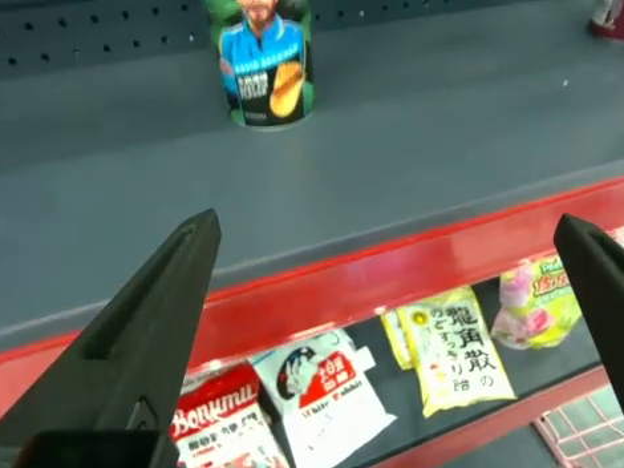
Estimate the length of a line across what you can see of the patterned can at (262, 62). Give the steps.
True size ≈ 6.1 cm
Endpoints: (219, 64), (310, 61)
Size in the image = √((310 − 219)² + (64 − 61)²) = 91 px
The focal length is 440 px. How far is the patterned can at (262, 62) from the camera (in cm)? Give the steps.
Distance = focal length × true size / size in the image = 440 × 6.1 / 91 = 29.5 cm
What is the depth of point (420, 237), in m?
0.246
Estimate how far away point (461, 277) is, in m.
0.262
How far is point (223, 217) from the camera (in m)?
0.253
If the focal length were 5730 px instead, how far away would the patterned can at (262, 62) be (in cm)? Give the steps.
Distance = focal length × true size / size in the image = 5730 × 6.1 / 91 = 384.1 cm
